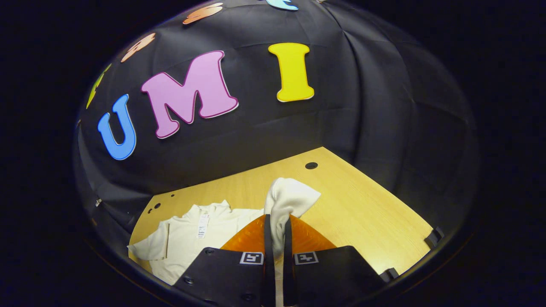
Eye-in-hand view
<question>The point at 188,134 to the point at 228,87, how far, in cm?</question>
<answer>26.5 centimetres</answer>
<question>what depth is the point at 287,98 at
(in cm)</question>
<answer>50.9 centimetres</answer>
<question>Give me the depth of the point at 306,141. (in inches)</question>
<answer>25.1 inches</answer>
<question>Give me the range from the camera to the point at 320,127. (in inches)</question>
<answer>24.3 inches</answer>
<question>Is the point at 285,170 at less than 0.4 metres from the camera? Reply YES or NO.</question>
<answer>NO</answer>
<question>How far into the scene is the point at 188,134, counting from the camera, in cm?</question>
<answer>47.4 centimetres</answer>
